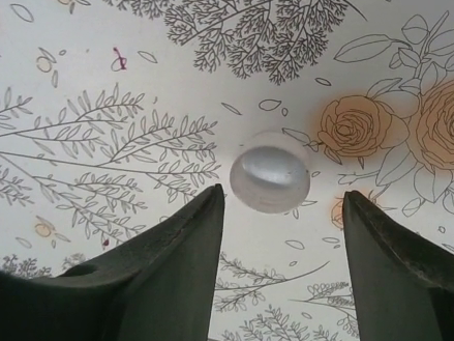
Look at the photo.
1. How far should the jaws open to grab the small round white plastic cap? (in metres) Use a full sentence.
The width of the small round white plastic cap is 0.032 metres.
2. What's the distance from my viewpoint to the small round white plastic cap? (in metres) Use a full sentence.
The small round white plastic cap is at a depth of 0.166 metres.
